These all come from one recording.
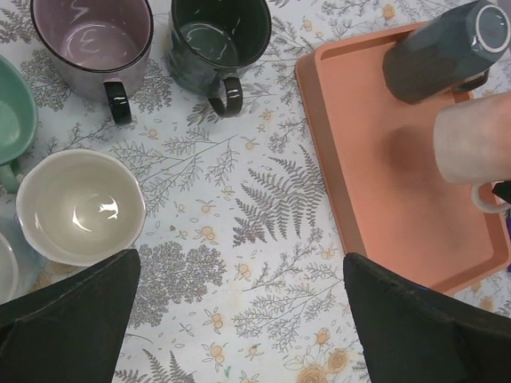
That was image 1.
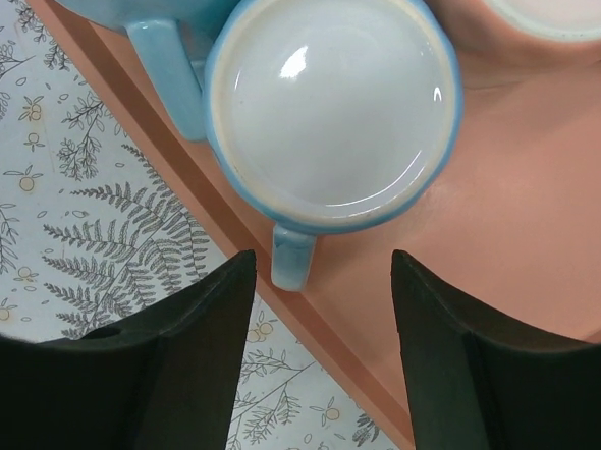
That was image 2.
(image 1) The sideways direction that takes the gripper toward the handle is left.
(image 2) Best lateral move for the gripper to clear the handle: right.
